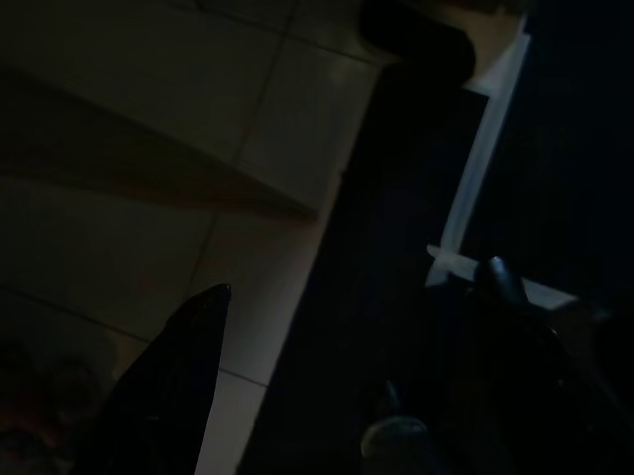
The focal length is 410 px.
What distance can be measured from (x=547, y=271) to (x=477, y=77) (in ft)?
1.090

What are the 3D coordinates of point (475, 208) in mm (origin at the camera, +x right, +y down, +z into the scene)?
(244, -43, 639)

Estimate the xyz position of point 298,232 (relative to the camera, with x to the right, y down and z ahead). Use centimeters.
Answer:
(-3.6, -0.6, 64.7)

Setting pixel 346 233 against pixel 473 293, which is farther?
pixel 346 233

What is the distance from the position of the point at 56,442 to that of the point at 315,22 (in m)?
0.778

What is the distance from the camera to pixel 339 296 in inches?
24.97

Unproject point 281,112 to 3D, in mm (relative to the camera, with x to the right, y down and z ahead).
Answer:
(-65, -205, 670)

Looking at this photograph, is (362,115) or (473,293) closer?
(473,293)

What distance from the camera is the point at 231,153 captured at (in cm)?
66.7

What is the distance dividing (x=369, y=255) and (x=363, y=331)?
11.7 cm

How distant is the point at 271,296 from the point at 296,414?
18.5 centimetres

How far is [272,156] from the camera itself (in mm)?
663

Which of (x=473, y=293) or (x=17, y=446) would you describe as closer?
(x=473, y=293)

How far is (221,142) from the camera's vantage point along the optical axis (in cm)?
66.9

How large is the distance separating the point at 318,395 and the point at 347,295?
0.525 feet

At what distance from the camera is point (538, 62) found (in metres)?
0.666

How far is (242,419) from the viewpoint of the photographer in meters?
0.627

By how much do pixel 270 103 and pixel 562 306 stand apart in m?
0.565

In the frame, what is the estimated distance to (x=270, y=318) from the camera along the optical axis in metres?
0.638

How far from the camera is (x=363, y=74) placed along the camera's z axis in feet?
2.201

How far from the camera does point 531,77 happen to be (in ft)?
2.175
